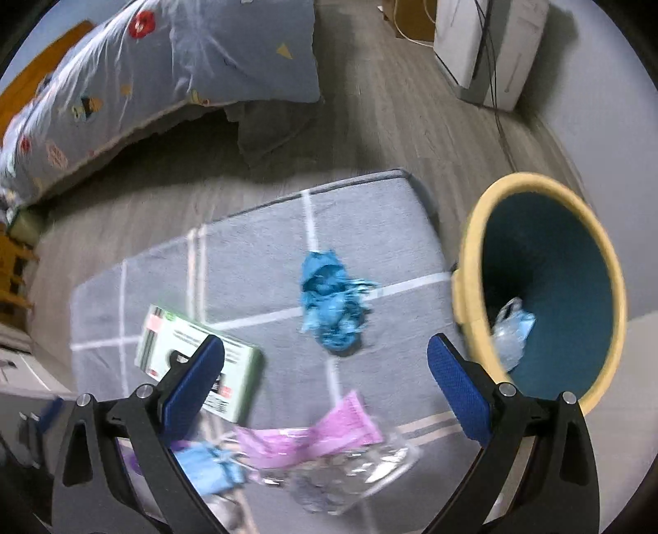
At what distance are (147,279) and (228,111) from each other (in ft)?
1.296

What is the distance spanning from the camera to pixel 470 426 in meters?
0.064

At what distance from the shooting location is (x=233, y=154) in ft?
1.992

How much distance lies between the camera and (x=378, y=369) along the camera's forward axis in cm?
18.9

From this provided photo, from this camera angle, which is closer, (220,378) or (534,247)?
(220,378)

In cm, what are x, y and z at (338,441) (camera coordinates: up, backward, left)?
(-12.2, -14.9, -0.9)

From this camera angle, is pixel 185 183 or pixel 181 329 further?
pixel 185 183

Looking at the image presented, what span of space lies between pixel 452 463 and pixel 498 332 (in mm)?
234

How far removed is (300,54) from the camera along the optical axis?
13.02 inches

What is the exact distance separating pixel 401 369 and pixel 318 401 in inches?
2.83

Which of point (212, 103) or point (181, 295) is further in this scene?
point (212, 103)

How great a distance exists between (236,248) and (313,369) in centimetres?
13.7

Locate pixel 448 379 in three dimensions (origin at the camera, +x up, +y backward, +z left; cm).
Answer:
(-4.5, -8.7, -5.0)

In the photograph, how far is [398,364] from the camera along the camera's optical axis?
0.614 ft

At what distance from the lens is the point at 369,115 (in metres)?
0.607

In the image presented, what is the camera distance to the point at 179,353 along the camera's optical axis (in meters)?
0.194

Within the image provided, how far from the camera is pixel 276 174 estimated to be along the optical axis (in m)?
0.563

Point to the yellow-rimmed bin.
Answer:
[543, 288]
